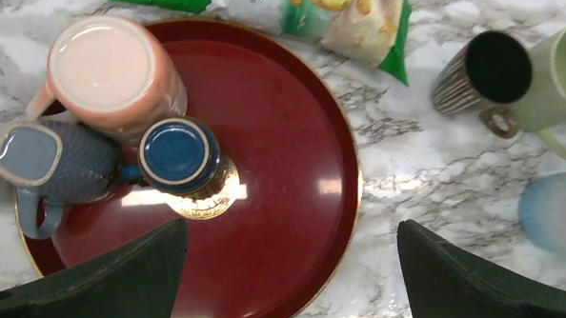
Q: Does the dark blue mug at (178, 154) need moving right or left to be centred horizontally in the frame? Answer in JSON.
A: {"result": "right"}
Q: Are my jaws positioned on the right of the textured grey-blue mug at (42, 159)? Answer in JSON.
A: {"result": true}
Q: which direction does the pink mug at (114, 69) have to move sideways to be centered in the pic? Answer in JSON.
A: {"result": "right"}
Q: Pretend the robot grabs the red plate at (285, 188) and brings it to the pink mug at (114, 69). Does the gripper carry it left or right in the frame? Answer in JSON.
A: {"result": "left"}
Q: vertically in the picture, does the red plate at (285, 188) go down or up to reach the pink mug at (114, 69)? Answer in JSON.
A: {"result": "up"}
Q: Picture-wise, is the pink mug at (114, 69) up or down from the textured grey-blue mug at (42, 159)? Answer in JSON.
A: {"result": "up"}
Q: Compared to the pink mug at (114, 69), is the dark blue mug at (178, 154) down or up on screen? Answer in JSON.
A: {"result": "down"}
